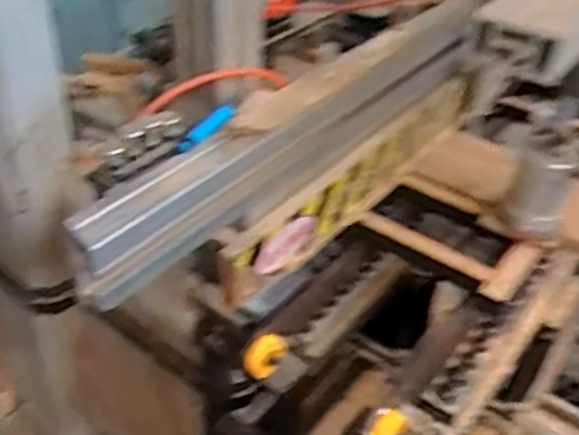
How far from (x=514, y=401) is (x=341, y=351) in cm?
32.6

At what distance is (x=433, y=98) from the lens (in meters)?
0.997

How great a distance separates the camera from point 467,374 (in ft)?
2.781

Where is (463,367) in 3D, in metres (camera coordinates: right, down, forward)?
(0.223, 0.192, 0.850)

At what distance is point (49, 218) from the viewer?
1223 millimetres

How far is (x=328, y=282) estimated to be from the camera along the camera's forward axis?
2.753 ft

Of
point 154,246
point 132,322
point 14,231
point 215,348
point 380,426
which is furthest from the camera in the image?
point 132,322

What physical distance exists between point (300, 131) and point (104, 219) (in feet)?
0.807

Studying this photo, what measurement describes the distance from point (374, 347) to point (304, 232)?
0.599 m

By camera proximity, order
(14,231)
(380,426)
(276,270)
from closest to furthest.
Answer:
1. (380,426)
2. (276,270)
3. (14,231)

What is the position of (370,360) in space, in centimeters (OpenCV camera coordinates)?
(16.0, 28.3, 130.2)

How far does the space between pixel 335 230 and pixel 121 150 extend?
1.270ft

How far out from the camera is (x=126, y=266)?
1.737ft

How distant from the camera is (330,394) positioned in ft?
4.252

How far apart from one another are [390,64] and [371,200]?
0.209 metres

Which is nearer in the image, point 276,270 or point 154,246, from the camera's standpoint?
point 154,246

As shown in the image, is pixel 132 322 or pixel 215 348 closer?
pixel 215 348

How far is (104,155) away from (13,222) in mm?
863

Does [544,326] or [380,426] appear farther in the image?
[544,326]

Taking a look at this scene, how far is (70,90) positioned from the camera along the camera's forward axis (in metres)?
1.371

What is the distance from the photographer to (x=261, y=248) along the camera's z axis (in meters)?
0.705

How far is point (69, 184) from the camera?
1.213 m

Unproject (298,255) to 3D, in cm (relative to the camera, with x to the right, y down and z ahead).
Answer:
(1.0, 4.6, 78.9)
